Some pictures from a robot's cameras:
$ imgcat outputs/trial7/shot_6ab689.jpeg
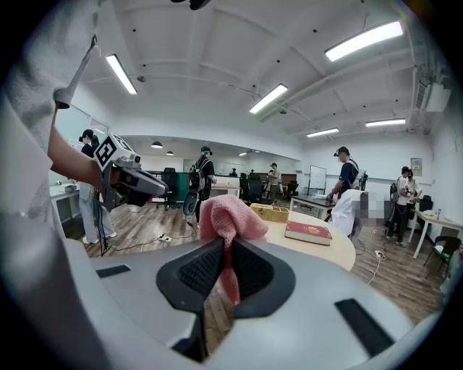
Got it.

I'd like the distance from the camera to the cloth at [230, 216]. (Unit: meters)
0.09 meters
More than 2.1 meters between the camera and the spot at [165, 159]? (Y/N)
Y
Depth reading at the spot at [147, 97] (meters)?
2.54 meters
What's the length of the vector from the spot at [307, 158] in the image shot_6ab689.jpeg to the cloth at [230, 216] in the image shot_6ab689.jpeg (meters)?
6.34 meters
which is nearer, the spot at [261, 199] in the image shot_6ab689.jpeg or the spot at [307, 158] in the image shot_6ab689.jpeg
the spot at [261, 199] in the image shot_6ab689.jpeg
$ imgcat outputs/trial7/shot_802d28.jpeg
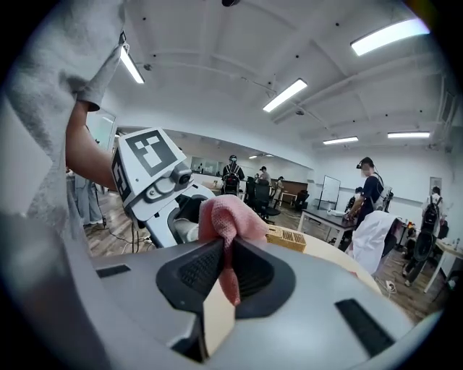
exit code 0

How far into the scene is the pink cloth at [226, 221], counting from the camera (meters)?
0.09 meters
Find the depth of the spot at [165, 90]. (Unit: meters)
2.58 meters
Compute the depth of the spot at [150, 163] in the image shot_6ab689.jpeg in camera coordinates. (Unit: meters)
4.44 meters
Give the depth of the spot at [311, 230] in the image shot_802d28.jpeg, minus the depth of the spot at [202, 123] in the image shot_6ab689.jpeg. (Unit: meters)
-0.71 meters
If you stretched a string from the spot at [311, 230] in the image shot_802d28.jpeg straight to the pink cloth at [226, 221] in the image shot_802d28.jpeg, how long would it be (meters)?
3.78 meters
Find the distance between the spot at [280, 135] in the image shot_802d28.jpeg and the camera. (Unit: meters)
3.91 meters
